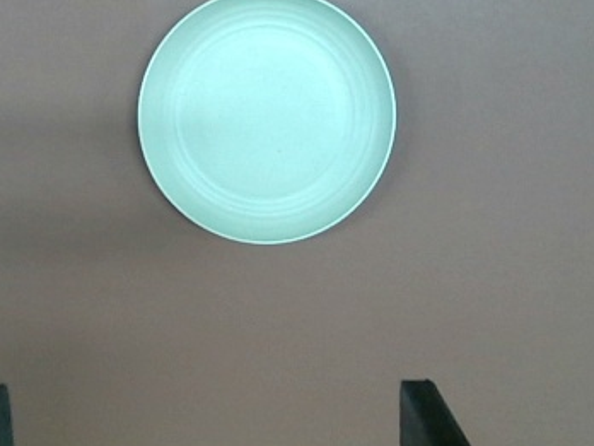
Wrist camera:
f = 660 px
In this image, the depth of the pale green plate at x=267, y=94 is roughly 59 centimeters.
Measured against the claw, the pale green plate at x=267, y=94 lies right.
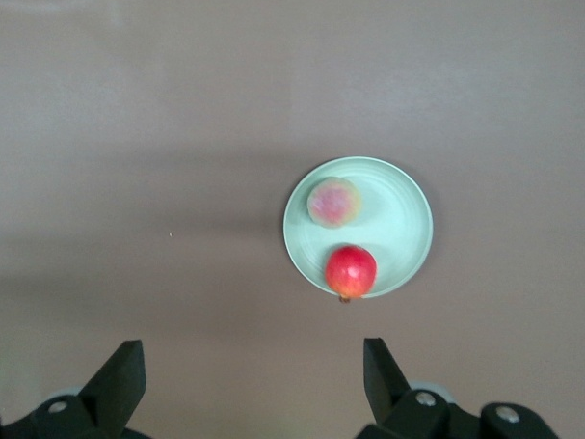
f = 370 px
In this image, the depth of the blushed round fruit at x=335, y=202 is roughly 53 centimeters.
Measured against the claw, the blushed round fruit at x=335, y=202 lies right.
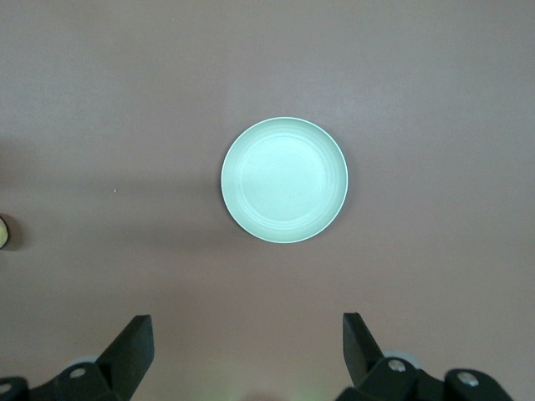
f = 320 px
In this image, the depth of the green plate at x=285, y=169 is roughly 58 centimeters.
Measured against the claw, the green plate at x=285, y=169 lies right.
